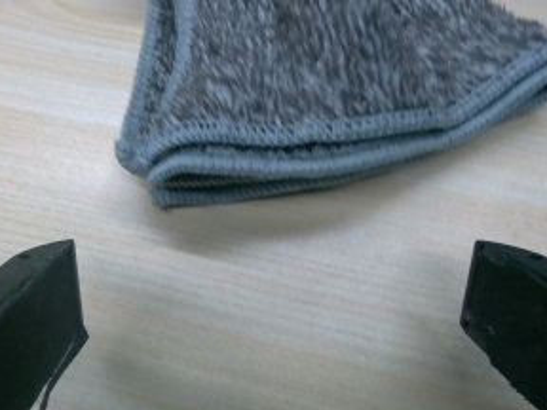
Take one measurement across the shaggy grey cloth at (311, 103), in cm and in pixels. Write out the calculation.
Physical span ≈ 12.9 cm
Edge pixels: (130, 103), (540, 103)
Apparent span = 540 - 130 = 410 px
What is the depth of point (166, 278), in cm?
11.2
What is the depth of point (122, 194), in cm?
12.5
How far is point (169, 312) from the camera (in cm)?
10.8
